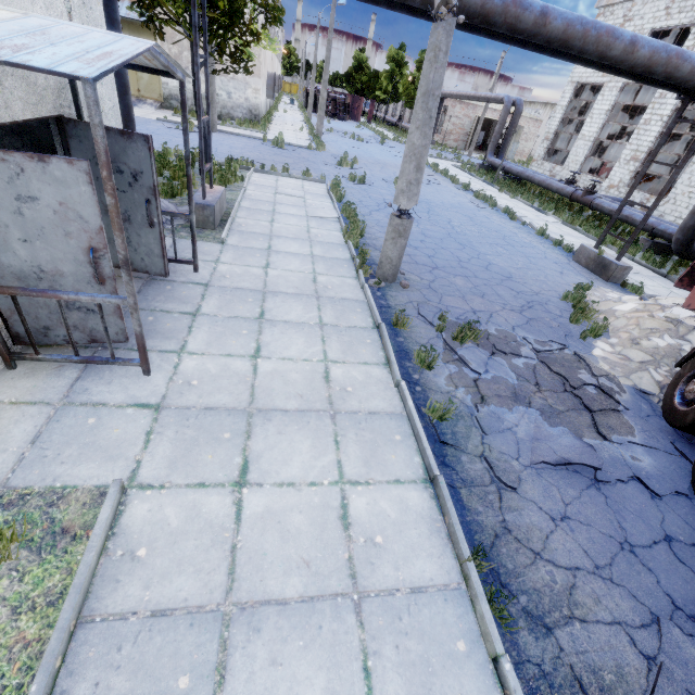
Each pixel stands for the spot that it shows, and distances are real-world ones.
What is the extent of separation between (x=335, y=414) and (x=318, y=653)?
2317 mm

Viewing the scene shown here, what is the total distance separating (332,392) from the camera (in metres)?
4.69

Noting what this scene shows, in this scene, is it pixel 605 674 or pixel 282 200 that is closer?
pixel 605 674

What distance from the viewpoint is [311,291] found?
270 inches

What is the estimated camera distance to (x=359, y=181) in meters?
16.1

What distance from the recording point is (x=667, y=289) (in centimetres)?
1158

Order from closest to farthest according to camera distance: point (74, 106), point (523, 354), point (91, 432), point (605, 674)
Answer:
point (605, 674), point (91, 432), point (74, 106), point (523, 354)

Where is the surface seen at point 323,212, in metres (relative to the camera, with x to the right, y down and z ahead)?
(-0.78, -4.33, 11.14)

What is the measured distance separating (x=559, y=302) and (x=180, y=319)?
8.73m

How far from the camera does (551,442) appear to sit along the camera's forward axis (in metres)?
4.60

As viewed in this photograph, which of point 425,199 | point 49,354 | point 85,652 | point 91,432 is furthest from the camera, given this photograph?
point 425,199

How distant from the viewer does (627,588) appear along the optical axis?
3301 mm

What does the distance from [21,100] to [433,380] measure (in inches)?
245

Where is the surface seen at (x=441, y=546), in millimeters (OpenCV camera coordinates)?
(889, 1885, 3287)

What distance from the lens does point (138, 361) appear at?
418cm

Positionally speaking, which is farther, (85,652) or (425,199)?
(425,199)

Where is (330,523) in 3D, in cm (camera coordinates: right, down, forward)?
(-16, 166, 327)

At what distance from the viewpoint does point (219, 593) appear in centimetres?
268

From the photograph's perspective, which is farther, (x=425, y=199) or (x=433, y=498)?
(x=425, y=199)

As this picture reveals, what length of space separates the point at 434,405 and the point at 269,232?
6459 mm

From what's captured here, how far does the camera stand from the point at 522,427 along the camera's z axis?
15.9 ft

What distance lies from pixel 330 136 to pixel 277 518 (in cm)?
3324

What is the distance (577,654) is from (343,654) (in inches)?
75.1
